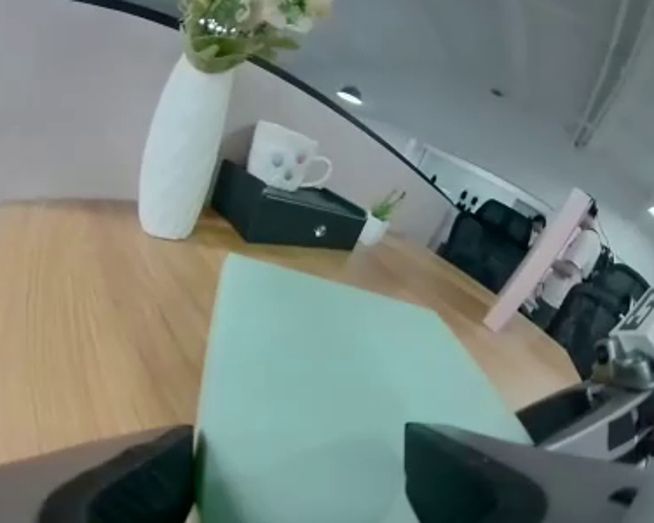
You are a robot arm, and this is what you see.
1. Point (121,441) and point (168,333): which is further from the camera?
point (168,333)
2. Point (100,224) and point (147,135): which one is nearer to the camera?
point (100,224)
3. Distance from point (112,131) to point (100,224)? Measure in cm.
12.0
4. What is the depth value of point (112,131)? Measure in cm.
24.5
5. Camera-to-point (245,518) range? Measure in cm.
5.9
